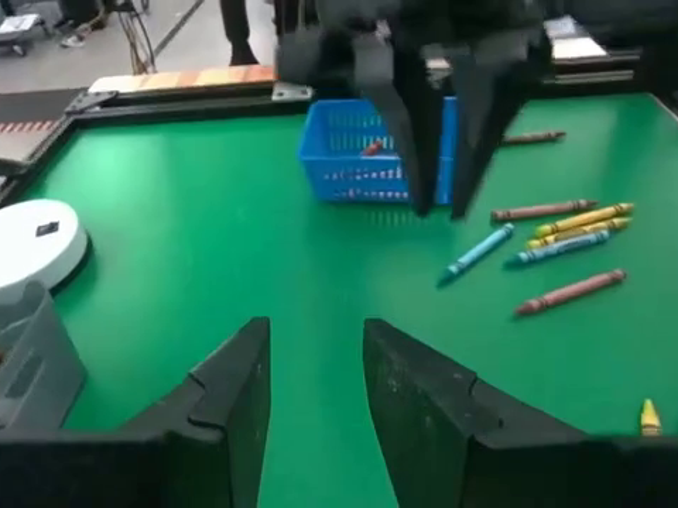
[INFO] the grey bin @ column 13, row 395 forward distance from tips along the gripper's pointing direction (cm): 11
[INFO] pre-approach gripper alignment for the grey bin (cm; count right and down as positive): -16, 10
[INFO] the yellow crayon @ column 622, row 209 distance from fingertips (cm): 39
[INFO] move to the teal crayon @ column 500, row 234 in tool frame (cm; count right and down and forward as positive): 17, 5, 26
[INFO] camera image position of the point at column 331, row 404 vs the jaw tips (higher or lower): lower
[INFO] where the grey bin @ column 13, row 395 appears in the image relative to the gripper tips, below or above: below
